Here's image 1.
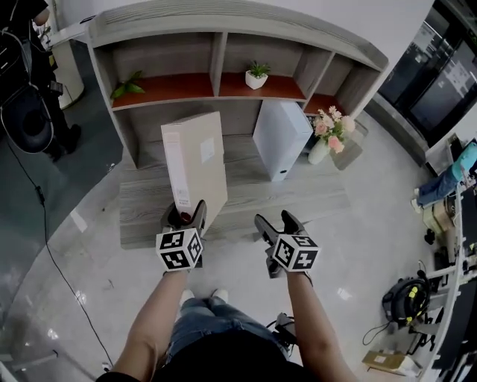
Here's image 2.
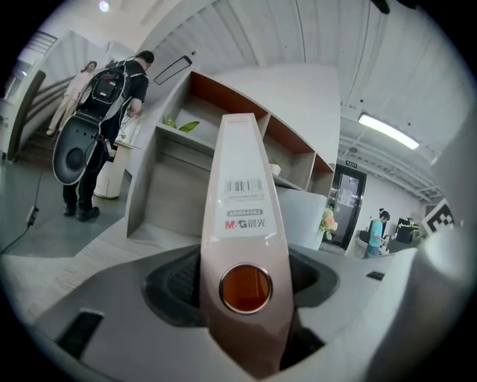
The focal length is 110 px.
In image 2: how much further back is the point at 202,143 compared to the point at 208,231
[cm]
about 20.1 centimetres
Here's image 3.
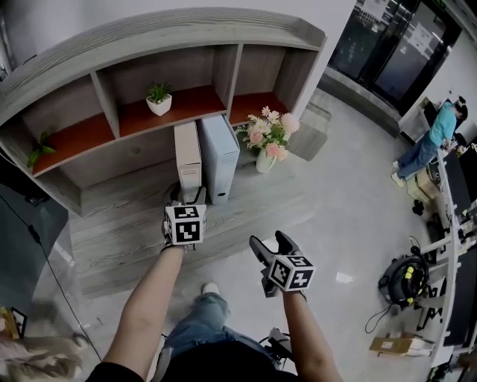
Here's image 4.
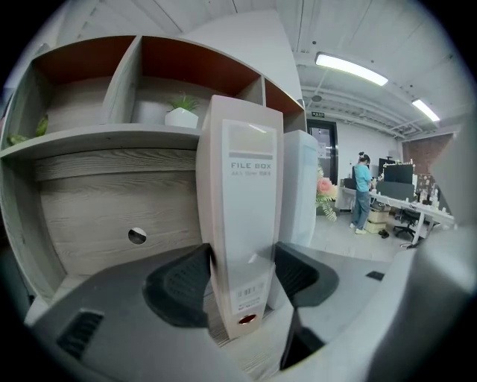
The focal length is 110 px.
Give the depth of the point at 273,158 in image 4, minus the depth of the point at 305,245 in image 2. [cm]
-25.8 centimetres
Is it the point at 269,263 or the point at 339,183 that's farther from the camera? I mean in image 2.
the point at 339,183
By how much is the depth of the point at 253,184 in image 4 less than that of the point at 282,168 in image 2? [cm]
50.9 centimetres
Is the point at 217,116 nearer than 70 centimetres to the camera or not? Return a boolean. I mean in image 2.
true
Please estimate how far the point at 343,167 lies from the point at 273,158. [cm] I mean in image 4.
about 383.9 centimetres
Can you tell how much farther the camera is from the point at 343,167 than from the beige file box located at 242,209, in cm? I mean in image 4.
about 245.0 centimetres
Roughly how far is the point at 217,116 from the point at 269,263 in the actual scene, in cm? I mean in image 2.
about 51.2 centimetres
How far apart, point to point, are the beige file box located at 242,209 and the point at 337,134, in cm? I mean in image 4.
about 406.7 centimetres
